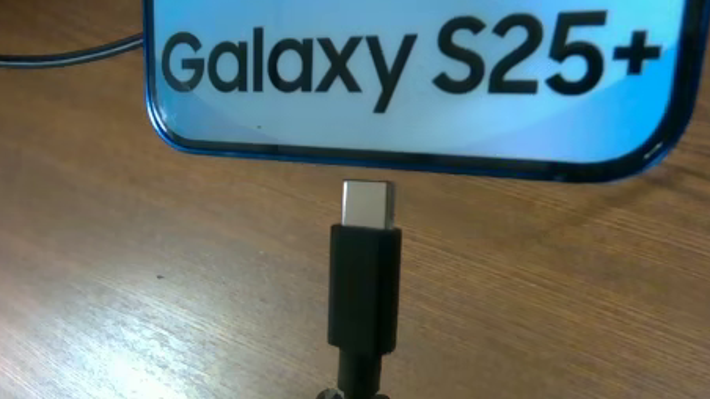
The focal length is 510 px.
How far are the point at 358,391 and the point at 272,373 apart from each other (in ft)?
0.862

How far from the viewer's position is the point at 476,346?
28.8 cm

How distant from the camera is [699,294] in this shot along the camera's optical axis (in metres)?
0.253

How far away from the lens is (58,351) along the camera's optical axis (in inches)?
15.90

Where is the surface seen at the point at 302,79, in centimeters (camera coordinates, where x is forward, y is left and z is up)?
(7.1, 0.7, 1.6)

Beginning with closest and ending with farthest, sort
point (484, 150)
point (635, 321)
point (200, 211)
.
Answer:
point (484, 150), point (635, 321), point (200, 211)

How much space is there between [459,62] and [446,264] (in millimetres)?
250

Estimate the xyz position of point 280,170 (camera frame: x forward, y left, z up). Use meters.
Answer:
(0.353, 0.051, 0.019)

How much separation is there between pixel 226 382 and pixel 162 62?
1.009 feet

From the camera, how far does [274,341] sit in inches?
13.21

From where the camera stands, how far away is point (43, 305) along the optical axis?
41.7 cm

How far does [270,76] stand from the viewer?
0.073 m

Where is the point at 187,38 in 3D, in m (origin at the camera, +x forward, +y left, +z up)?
(0.078, 0.025, 0.024)

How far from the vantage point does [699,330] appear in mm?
250

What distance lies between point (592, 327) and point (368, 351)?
0.222 meters

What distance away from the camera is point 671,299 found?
257mm

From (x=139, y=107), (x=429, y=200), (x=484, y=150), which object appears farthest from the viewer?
(x=139, y=107)

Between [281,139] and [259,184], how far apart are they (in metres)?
0.289

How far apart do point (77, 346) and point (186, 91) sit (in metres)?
0.395

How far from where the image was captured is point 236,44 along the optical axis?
75mm

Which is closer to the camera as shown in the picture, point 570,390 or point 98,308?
point 570,390

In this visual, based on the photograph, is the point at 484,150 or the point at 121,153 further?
the point at 121,153
